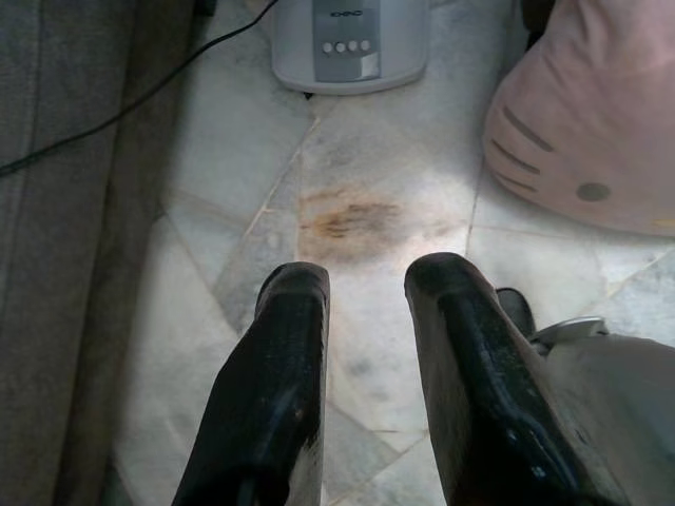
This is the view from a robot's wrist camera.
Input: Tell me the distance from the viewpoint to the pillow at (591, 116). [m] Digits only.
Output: 0.401
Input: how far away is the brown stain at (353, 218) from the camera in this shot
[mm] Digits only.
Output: 661
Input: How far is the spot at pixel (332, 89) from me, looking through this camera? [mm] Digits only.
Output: 641
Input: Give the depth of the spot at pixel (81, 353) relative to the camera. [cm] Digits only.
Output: 48.9
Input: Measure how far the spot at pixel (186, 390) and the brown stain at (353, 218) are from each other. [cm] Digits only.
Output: 38.1
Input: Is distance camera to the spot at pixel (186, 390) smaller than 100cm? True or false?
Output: true
